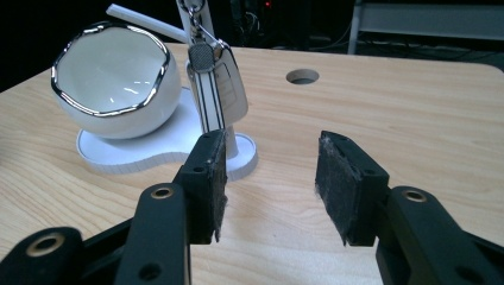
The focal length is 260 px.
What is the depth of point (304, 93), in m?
0.362
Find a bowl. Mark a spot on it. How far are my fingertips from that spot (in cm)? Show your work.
Where the fingertips would meet: at (271, 157), depth ≈ 11.2 cm
Bowl: at (115, 76), depth ≈ 32.5 cm
Forward = object depth − fingertip depth = 32.5 − 11.2 = 21.3 cm
Right of the fingertips ≈ -18.0 cm
Down from the fingertips ≈ -9.0 cm
Distance = √(forward² + right² + down²) = √(21.3² + (-18.0)² + (-9.0)²) = 29.3 cm
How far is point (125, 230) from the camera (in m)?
0.069
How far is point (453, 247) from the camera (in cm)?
5.2
